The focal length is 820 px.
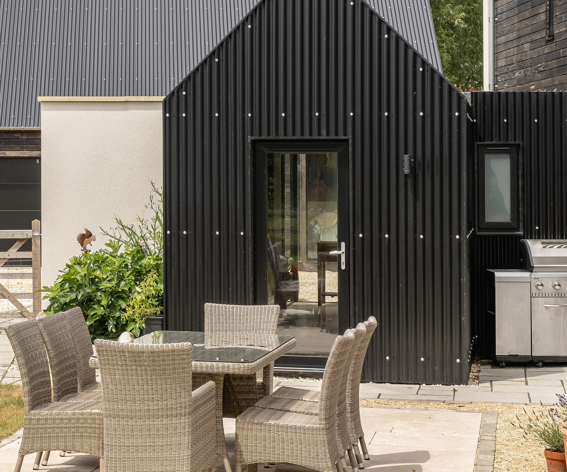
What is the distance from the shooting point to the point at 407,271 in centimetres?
804

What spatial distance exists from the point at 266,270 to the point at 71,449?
3621 mm

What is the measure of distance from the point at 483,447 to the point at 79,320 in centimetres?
311

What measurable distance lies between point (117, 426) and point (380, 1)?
14.2m

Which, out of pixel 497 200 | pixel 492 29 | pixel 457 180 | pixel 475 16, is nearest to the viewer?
pixel 457 180

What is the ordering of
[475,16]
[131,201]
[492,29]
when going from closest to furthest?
[131,201], [492,29], [475,16]

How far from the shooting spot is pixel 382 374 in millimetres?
8141

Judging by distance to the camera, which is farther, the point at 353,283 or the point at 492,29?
the point at 492,29

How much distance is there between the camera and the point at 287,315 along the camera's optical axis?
8367mm

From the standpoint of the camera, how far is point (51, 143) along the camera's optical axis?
11.6 m

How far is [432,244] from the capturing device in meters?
7.99

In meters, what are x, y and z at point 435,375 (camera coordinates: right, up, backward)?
(1.49, -1.37, -8.05)

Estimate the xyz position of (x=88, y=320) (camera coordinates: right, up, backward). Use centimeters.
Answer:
(-222, -96, -934)

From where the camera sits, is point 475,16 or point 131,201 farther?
point 475,16

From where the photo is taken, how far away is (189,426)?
4690 mm

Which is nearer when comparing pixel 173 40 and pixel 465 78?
pixel 173 40

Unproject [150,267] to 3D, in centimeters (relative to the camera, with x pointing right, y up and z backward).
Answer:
(-157, -37, -967)

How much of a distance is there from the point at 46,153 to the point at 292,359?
537 centimetres

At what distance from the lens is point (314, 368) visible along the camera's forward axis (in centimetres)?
828

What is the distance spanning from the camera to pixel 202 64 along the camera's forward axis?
27.4ft

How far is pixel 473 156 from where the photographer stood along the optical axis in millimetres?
9271

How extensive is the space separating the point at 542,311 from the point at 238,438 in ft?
16.0

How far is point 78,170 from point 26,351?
685 centimetres
